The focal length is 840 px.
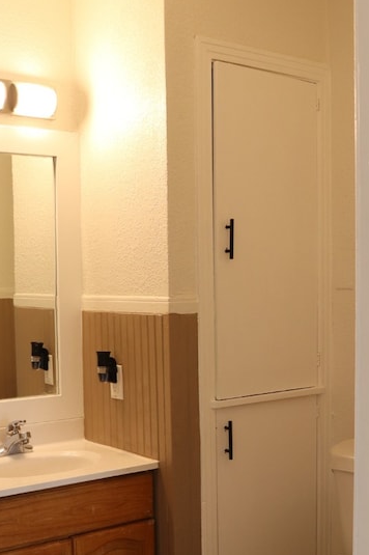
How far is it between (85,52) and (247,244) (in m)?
0.92

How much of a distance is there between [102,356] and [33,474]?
48cm

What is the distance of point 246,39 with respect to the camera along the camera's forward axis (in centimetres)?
300

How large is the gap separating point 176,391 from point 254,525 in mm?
630

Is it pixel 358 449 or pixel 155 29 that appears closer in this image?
pixel 358 449

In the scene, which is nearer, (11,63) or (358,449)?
(358,449)

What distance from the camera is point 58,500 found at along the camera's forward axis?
103 inches

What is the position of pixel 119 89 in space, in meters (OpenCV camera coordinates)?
(-0.22, -0.64, 2.99)

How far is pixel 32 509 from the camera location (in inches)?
101

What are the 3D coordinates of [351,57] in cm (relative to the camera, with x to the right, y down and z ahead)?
(62, -80, 313)

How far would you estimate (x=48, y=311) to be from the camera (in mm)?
3153

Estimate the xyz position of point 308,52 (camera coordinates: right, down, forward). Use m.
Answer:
(0.46, -0.84, 3.19)

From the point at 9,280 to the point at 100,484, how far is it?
833 millimetres

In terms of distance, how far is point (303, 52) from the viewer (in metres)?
3.17

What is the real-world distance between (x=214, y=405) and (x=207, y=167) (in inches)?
31.9

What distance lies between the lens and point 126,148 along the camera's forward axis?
9.69ft

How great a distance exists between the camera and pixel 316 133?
3208 mm

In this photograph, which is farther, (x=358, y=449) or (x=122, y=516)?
(x=122, y=516)

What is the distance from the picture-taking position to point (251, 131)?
3.01 metres

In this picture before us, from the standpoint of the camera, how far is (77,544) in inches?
104

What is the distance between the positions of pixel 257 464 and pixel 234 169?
1056mm
